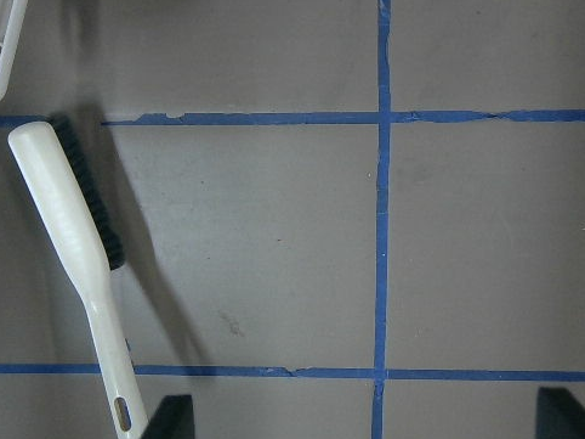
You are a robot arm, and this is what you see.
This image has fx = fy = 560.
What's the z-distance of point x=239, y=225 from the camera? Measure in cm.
about 51.5 cm
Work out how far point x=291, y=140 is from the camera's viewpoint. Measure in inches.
about 19.4 in
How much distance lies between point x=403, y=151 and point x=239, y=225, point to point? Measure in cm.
about 16.1 cm
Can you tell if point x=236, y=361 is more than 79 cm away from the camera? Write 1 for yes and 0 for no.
0
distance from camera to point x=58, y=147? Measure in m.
about 0.465 m
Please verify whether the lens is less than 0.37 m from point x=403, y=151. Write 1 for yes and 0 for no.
0
